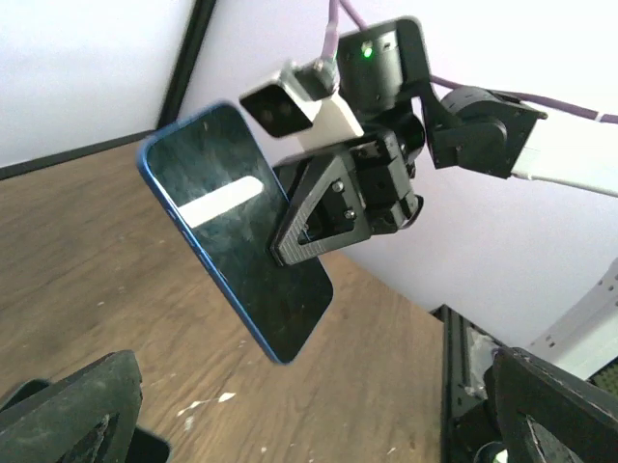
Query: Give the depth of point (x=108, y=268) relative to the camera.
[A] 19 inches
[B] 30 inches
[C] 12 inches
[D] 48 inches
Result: [A]
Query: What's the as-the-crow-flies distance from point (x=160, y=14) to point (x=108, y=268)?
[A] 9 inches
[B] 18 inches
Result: [B]
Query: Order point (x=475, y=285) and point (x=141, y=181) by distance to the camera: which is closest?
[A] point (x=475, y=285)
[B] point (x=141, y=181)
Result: [B]
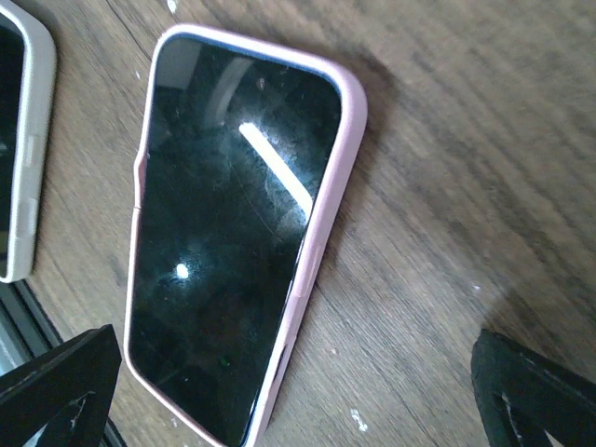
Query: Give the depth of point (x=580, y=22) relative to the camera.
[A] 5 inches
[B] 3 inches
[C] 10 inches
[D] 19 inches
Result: [B]
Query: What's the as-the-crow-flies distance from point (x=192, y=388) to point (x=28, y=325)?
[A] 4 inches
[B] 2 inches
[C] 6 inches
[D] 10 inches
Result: [C]
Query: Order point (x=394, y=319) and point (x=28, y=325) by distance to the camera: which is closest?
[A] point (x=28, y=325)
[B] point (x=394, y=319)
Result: [B]
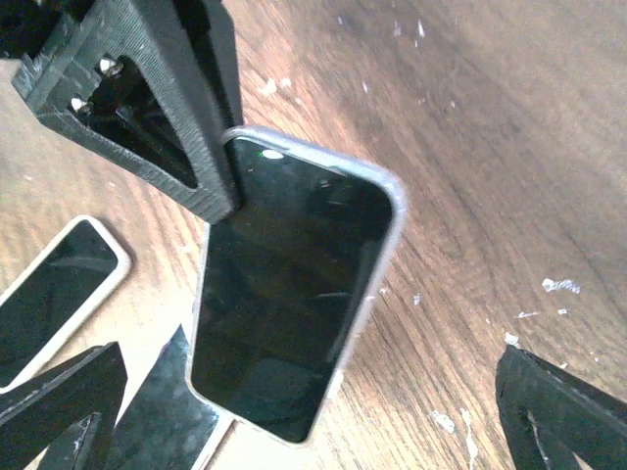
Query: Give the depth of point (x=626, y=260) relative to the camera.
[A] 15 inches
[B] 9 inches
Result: [B]
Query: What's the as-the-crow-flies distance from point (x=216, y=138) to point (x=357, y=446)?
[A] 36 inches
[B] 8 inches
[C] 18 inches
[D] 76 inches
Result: [B]
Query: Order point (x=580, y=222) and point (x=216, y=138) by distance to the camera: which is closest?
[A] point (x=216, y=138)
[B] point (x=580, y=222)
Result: [A]
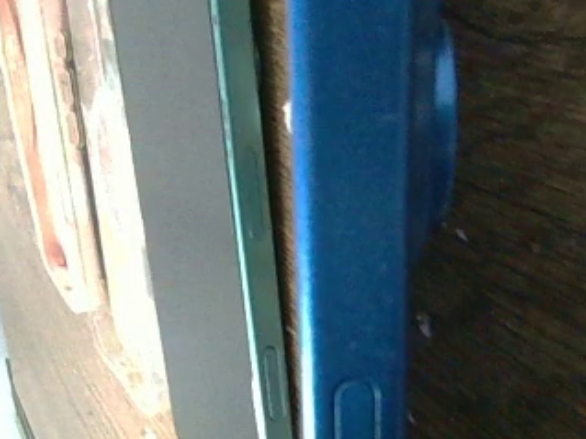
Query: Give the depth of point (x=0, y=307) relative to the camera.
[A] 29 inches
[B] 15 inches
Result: [A]
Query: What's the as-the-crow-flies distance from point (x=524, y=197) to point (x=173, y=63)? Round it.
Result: 4 inches
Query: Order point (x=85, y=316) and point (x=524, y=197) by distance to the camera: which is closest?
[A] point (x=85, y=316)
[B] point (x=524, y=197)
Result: [B]
